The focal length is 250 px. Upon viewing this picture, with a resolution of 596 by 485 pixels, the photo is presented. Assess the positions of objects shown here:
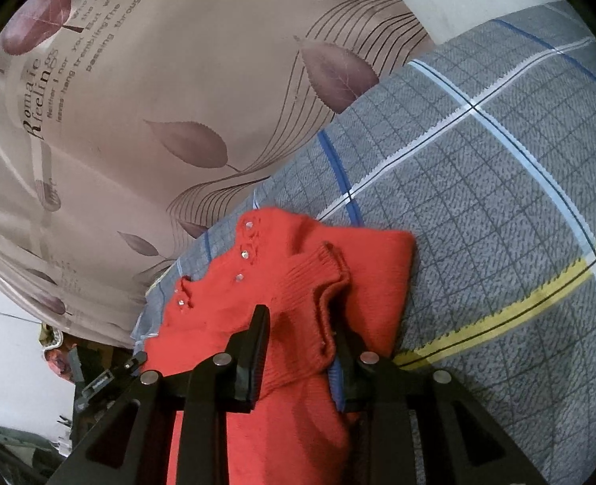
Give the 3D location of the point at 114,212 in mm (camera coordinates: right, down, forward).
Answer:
(-292, -51, 309)

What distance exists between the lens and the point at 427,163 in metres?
0.118

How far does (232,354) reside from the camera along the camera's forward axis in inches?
3.29

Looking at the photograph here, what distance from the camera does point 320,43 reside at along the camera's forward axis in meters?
0.151

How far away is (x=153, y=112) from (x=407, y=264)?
0.238 m

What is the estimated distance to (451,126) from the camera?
0.365ft

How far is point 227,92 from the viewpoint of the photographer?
0.179m

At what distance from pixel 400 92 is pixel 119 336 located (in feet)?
3.511

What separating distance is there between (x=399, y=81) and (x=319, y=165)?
0.324 ft

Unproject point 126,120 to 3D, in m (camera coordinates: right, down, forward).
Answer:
(-0.167, -0.121, 0.173)

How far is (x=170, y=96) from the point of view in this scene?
0.551 ft

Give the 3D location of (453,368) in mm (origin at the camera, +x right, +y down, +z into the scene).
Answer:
(59, 47, 69)

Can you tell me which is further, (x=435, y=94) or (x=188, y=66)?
(x=188, y=66)

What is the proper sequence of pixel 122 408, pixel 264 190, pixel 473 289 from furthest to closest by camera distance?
pixel 264 190
pixel 473 289
pixel 122 408

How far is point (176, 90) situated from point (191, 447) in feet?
0.778

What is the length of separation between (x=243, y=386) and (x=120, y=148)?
266mm

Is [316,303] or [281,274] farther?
[281,274]

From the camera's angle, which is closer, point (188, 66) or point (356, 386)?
point (356, 386)

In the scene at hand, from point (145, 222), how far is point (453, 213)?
0.395 meters

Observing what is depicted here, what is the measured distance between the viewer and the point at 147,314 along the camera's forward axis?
1.696 ft

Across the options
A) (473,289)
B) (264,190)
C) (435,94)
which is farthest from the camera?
(264,190)

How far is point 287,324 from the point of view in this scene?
0.354 ft

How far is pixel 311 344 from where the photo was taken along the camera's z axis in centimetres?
9.4
